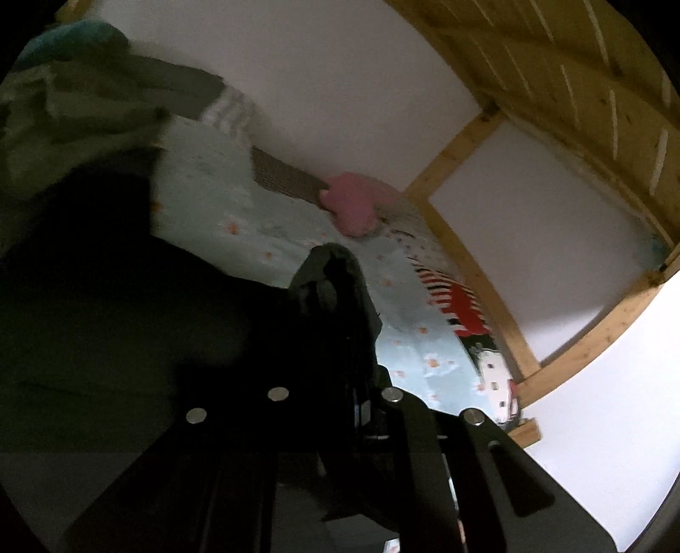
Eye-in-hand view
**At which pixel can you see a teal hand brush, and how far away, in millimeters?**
The camera can't see the teal hand brush from here.

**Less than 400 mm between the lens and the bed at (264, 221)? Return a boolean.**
false

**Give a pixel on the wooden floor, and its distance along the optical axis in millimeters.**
I don't see the wooden floor anywhere in the frame.

